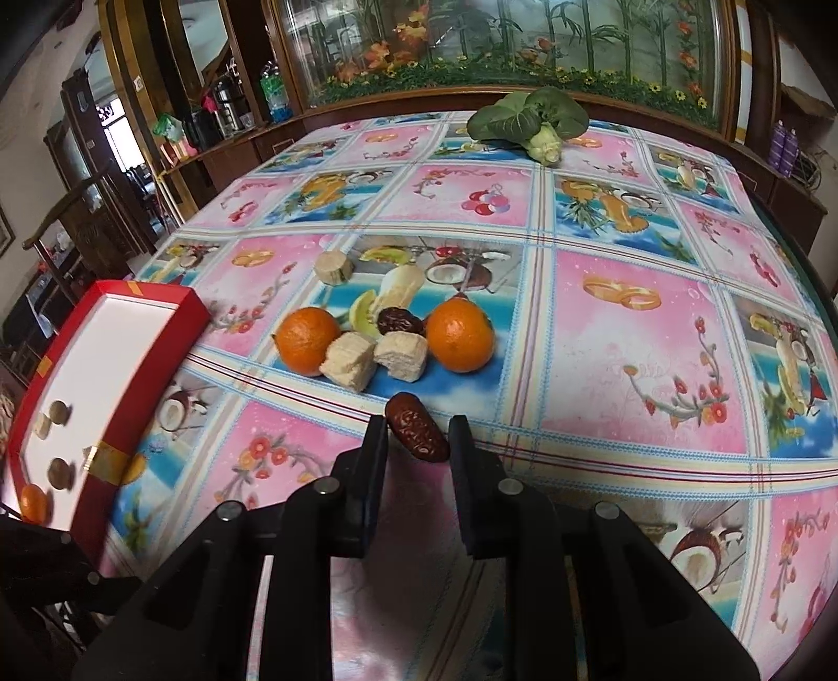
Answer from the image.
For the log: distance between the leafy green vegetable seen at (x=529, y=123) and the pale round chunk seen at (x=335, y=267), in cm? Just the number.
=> 26.1
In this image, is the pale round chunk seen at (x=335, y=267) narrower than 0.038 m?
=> Yes.
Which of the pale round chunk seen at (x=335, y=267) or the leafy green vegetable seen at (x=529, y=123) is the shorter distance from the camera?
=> pale round chunk
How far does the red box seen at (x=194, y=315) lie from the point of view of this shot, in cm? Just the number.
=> 19.0
